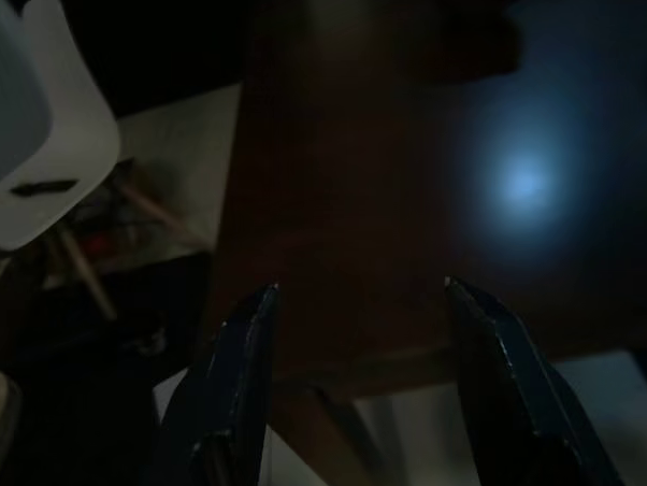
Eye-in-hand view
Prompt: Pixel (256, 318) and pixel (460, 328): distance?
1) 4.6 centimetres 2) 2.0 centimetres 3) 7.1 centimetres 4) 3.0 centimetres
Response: 1

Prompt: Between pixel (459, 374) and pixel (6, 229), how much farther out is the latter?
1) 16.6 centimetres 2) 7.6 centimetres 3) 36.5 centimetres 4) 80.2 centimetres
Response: 4

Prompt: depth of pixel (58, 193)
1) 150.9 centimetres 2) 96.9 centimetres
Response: 2

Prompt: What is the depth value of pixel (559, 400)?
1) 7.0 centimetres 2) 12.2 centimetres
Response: 1

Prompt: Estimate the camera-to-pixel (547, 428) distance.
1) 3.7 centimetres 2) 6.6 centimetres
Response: 2

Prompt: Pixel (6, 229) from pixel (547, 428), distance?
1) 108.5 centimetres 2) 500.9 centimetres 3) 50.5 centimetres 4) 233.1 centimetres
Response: 1

